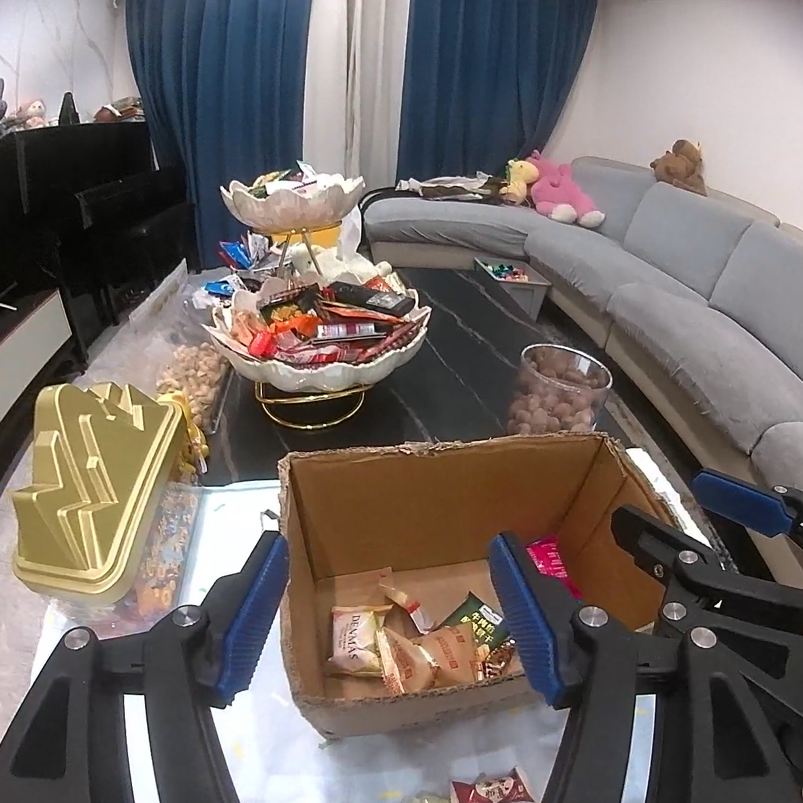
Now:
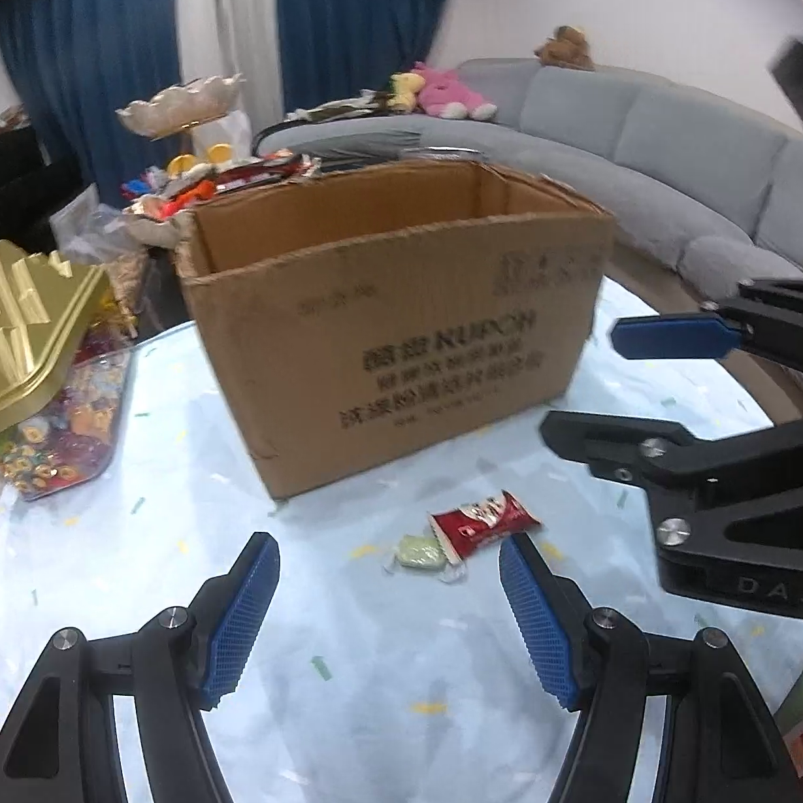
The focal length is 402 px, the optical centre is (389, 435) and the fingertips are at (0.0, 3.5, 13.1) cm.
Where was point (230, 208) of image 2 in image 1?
[331, 466]
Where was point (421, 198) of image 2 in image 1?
[538, 471]
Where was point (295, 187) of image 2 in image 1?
[407, 456]
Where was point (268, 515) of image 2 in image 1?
[318, 747]
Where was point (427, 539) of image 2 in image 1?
[442, 797]
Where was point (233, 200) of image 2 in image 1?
[335, 458]
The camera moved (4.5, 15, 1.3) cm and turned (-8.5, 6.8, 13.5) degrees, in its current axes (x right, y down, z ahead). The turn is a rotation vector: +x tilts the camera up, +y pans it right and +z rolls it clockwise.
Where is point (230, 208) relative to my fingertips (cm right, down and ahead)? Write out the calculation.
Same point in image 1: (331, 466)
Lens distortion: too large to triangulate
Depth by eye ≈ 22.8 cm
Right of the camera ≈ -10.9 cm
Down from the camera ≈ -15.5 cm
From the fingertips = (right, down, depth) − fingertips = (-10.9, -15.5, 22.8) − (0.0, 3.5, 13.1) = (-10.9, -19.0, 9.7) cm
Is that point where the fingertips would close? no
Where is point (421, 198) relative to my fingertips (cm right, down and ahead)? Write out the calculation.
Same point in image 1: (538, 471)
Lens distortion: too large to triangulate
Depth by eye ≈ 27.7 cm
Right of the camera ≈ 2.6 cm
Down from the camera ≈ -18.7 cm
From the fingertips = (right, down, depth) − fingertips = (2.6, -18.7, 27.7) − (0.0, 3.5, 13.1) = (2.6, -22.2, 14.6) cm
Is that point where the fingertips would close? no
